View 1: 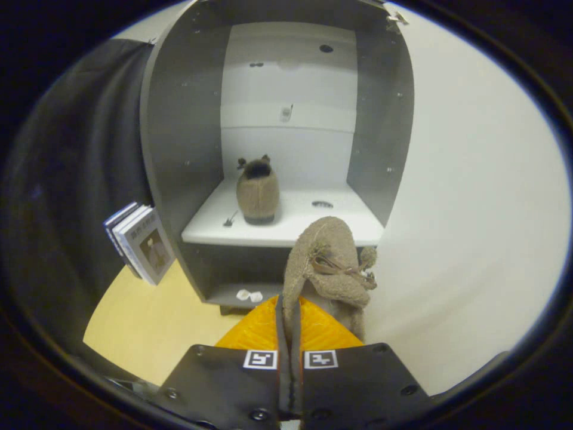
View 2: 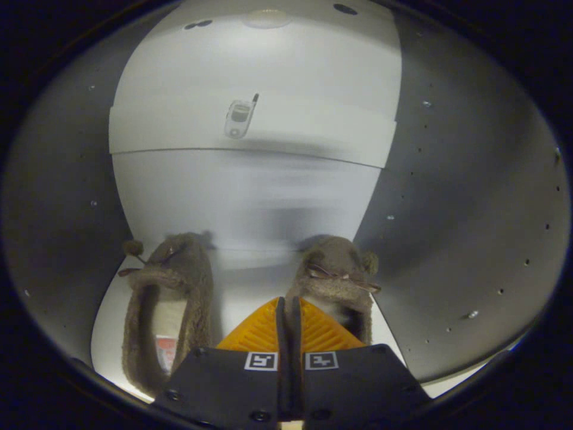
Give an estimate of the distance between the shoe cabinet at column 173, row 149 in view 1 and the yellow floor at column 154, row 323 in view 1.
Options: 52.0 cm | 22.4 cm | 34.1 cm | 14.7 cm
52.0 cm

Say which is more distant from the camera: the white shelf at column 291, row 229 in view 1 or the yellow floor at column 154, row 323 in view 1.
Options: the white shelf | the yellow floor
the yellow floor

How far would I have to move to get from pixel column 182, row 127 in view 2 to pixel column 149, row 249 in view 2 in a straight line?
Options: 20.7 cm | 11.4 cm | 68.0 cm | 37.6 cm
20.7 cm

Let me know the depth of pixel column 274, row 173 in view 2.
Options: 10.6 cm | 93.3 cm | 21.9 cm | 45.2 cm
21.9 cm

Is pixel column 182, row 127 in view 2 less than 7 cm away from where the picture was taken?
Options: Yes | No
No

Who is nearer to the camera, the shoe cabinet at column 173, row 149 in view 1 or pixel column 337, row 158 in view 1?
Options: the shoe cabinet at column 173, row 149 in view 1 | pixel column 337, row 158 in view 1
the shoe cabinet at column 173, row 149 in view 1

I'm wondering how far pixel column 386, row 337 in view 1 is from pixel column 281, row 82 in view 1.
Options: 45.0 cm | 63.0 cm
63.0 cm

